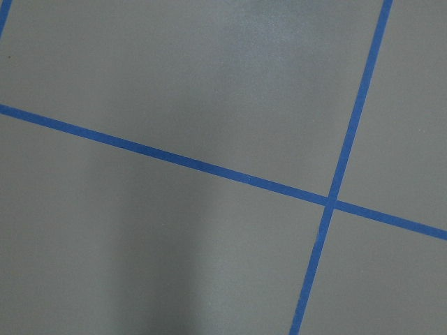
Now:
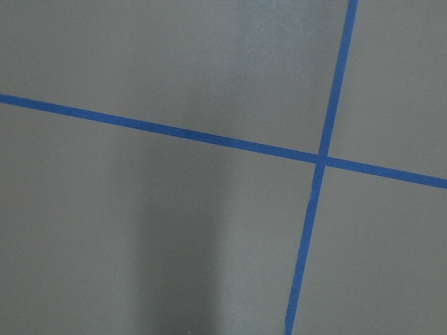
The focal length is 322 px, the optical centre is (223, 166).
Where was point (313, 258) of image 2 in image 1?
[315, 299]
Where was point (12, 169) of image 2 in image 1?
[12, 186]
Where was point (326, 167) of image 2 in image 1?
[335, 210]
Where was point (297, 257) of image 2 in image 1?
[299, 297]
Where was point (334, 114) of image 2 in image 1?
[346, 159]
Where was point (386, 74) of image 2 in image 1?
[399, 124]
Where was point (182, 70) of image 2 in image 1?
[200, 101]
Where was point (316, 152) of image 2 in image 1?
[326, 195]
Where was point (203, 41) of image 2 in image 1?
[223, 74]
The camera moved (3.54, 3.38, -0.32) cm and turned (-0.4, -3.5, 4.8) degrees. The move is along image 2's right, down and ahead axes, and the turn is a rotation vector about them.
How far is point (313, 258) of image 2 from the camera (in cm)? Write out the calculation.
Same point in image 1: (315, 299)
Lens distortion: small
Without the rotation = (315, 299) rotated by (0.4, 3.5, -4.8) degrees = (347, 290)
Disparity in x = 347 - 313 = 34 px
Pixels from centre = 347 - 223 = 124 px
Depth = (focal length * move right - pixels from centre * move ahead) / disparity = (322 * 3.54 - 124 * (-0.32)) / 34 = (1139.88 - (-39.68)) / 34 = 1179.56 / 34 = 34.7 cm
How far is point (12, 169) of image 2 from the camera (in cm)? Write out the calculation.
Same point in image 1: (12, 186)
Lens distortion: small
Without the rotation = (12, 186) rotated by (0.4, 3.5, -4.8) degrees = (41, 199)
Disparity in y = 199 - 169 = 30 px
Pixels from centre = 199 - 166 = 33 px
Depth = (focal length * move down - pixels from centre * move ahead) / disparity = (322 * 3.38 - 33 * (-0.32)) / 30 = (1088.36 - (-10.56)) / 30 = 1098.92 / 30 = 36.6 cm
